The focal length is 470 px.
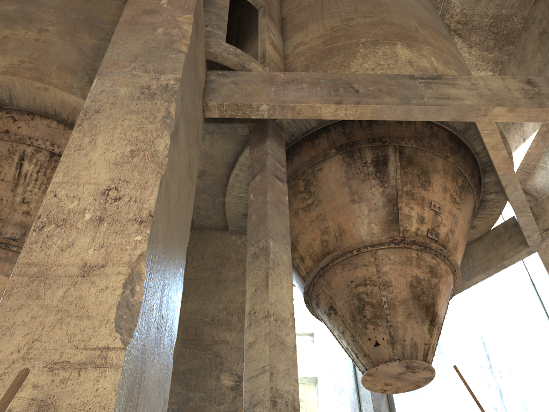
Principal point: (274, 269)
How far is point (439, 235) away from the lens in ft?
18.3

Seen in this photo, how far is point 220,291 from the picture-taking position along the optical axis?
21.7 ft

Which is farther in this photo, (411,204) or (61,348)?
(411,204)

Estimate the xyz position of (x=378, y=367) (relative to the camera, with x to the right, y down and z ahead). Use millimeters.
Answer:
(1131, 1062, 5110)

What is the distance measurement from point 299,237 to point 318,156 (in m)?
1.03

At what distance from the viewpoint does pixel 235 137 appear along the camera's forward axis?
6.07m

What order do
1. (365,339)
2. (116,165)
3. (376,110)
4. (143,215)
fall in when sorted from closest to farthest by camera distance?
(143,215) → (116,165) → (376,110) → (365,339)

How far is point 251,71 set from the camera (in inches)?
208

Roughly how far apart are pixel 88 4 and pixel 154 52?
4.03 m

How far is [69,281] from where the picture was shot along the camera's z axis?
227cm

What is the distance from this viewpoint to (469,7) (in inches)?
384

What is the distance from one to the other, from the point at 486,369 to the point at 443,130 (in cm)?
4722

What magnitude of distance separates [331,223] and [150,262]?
11.3ft

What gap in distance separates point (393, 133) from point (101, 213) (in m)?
4.13

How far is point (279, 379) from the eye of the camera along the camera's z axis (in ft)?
11.7

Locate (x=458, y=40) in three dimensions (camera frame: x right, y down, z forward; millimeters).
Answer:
(4018, -4999, 10280)

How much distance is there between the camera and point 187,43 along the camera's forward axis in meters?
3.88

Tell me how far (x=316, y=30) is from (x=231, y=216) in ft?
9.31

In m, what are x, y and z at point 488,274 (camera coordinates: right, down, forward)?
(3.27, 0.07, 7.18)

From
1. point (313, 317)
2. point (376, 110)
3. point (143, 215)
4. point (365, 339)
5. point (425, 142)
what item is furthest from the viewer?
point (313, 317)

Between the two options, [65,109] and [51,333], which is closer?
[51,333]

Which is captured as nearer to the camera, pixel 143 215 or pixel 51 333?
pixel 51 333

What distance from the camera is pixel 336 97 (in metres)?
4.99
